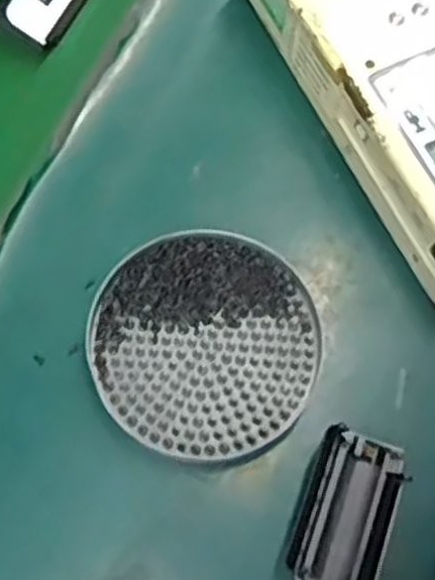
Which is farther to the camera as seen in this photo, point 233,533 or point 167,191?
point 167,191

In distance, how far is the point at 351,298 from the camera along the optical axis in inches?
16.61

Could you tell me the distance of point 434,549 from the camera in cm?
37.8

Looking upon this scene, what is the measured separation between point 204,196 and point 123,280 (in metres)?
0.069

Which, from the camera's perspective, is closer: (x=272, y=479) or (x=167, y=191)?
(x=272, y=479)

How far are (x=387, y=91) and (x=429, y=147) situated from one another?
0.037m

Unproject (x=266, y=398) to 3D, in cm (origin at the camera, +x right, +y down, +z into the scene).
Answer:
(2.4, 5.3, 39.4)

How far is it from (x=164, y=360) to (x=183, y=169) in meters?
0.109

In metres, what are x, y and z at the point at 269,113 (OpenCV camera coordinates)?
(0.030, -0.100, 0.451)

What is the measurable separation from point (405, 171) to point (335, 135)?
0.066 metres

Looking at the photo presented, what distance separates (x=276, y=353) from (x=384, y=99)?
0.459 ft

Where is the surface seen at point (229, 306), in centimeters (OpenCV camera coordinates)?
(0.6, 0.8, 40.6)

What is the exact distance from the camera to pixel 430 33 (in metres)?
0.419

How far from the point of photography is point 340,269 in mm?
426

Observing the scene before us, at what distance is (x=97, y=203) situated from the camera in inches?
16.91

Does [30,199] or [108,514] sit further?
[30,199]

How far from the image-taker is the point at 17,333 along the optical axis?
0.409 metres

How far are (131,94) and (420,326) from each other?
0.203 meters

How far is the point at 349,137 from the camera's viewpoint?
435 mm

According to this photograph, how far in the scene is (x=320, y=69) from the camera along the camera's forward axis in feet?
1.403

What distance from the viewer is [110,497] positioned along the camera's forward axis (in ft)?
1.279
